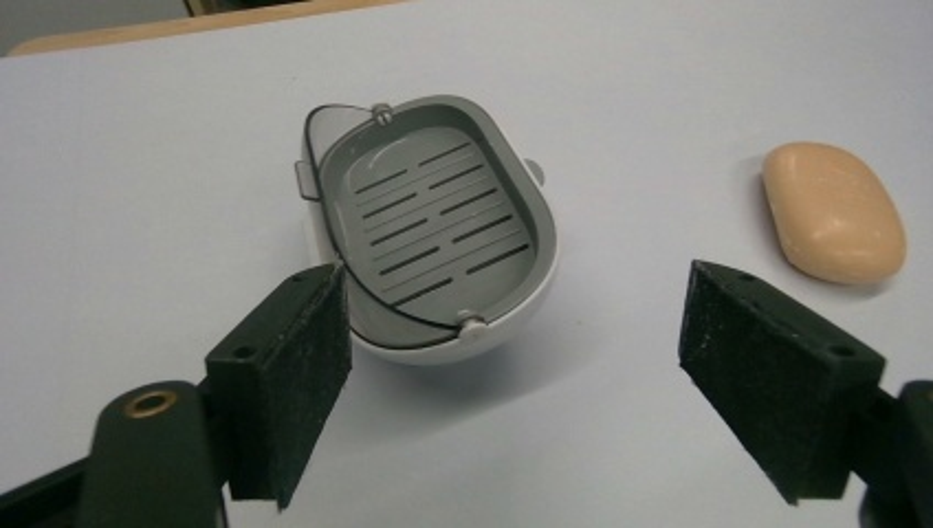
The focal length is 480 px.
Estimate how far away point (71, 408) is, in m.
0.18
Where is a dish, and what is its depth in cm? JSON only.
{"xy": [430, 225], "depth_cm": 19.9}
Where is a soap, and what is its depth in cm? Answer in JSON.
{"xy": [835, 210], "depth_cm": 22.4}
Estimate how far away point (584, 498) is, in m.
0.17
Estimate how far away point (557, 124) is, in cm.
29.9
